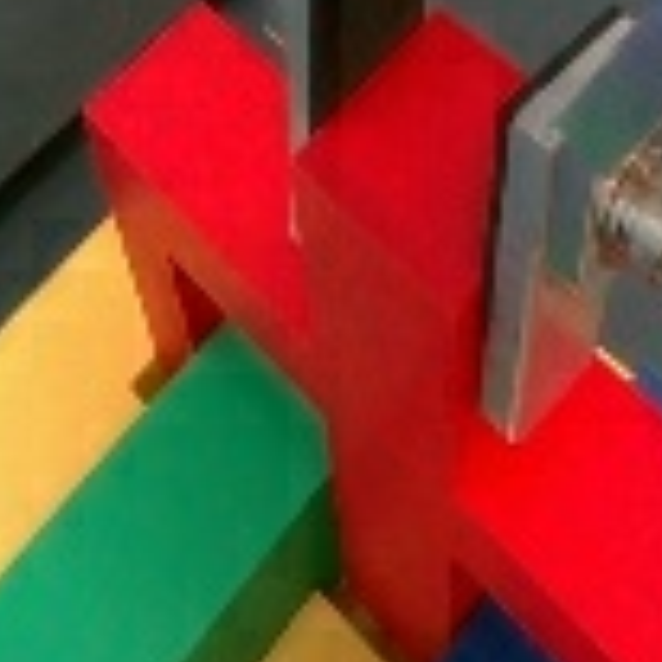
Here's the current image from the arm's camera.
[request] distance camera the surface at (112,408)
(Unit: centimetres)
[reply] Roughly 24.3 cm.
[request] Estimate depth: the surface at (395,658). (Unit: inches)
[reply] Roughly 8.7 in.
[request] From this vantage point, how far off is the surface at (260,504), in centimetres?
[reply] Roughly 19.7 cm.
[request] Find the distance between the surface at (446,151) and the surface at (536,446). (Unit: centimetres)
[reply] Roughly 3.8 cm.
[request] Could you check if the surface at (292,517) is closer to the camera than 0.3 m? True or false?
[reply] True.
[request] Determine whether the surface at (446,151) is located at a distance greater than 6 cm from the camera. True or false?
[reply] True.
